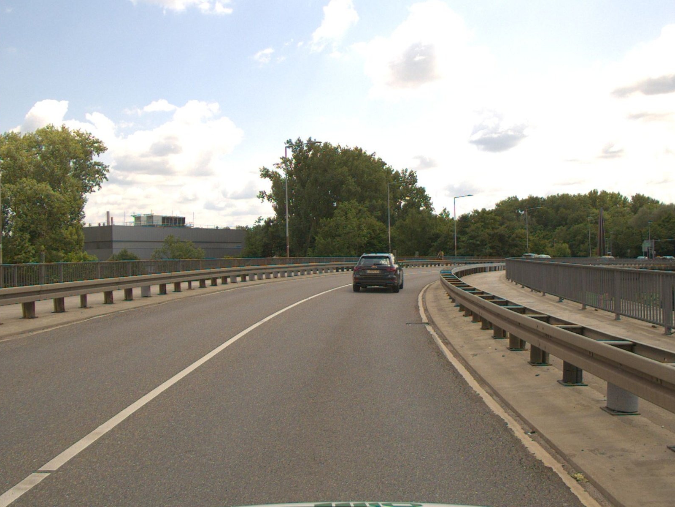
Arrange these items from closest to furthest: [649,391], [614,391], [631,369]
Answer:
[649,391]
[631,369]
[614,391]

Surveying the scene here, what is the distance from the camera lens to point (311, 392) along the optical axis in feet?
24.5

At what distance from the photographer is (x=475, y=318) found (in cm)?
1426

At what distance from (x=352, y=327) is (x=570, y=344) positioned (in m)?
7.34

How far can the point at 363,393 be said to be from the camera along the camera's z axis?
7508mm

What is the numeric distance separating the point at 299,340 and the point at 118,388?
4.78 m

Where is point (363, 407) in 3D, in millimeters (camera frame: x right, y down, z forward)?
(255, 1466, 6808)

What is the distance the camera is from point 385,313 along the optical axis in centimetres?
1767

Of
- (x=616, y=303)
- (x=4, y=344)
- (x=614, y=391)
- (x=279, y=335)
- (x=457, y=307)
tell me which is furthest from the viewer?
(x=457, y=307)

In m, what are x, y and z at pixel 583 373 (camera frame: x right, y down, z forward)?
(2.68, 1.24, 7.45)

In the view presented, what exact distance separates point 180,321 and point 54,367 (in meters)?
5.99

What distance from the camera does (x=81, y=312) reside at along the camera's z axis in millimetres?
15682

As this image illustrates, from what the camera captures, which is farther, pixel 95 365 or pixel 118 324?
pixel 118 324

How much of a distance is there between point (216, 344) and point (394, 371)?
347 cm

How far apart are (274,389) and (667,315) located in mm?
7221

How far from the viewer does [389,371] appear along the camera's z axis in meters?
9.06

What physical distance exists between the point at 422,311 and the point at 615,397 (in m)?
11.5

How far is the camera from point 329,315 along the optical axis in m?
16.4

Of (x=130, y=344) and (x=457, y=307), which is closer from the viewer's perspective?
(x=130, y=344)

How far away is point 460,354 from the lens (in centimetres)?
1034

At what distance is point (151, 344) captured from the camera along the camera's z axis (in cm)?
1115

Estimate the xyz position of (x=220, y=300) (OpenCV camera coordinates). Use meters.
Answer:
(-3.64, 1.39, 21.16)

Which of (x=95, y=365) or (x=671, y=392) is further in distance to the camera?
(x=95, y=365)
